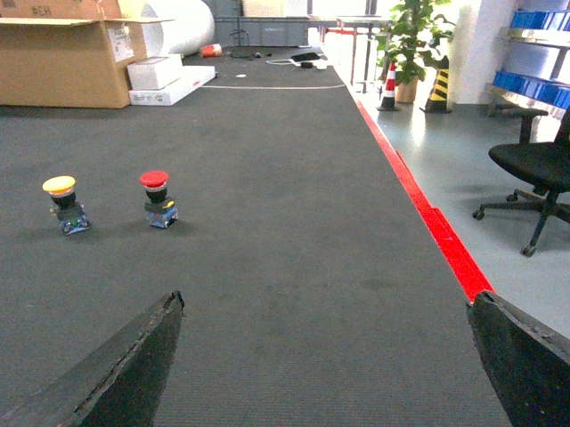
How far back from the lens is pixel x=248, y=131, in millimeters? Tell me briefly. The range from the camera to pixel x=248, y=131 is 954 mm.
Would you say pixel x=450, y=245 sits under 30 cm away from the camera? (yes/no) no
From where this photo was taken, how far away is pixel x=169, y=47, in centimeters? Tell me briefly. The range from the camera to pixel x=169, y=47 is 175.7 cm.
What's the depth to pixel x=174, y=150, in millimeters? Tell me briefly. The distance between the lens and pixel x=174, y=150 is 831 mm.
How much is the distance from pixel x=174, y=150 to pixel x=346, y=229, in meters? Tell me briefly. Pixel x=346, y=229 lies at a distance from pixel x=174, y=150 of about 0.491 m.
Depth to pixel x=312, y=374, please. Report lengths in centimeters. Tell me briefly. In this image, the depth of pixel x=312, y=374 is roughly 32.6 cm.
